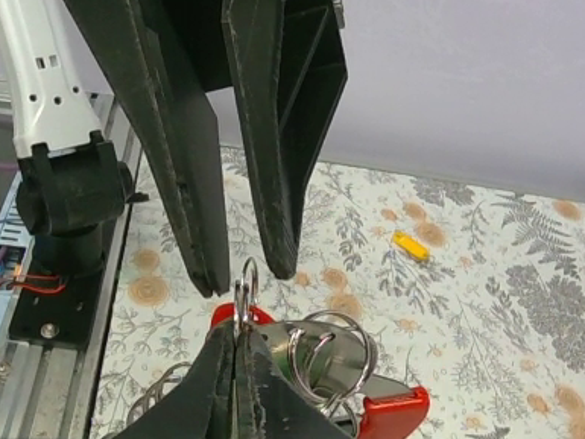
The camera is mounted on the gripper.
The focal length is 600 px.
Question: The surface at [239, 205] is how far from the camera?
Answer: 70 centimeters

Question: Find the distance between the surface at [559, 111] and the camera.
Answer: 85 centimeters

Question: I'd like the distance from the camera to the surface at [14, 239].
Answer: 58 centimeters

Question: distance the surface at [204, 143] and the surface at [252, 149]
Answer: 3 centimeters

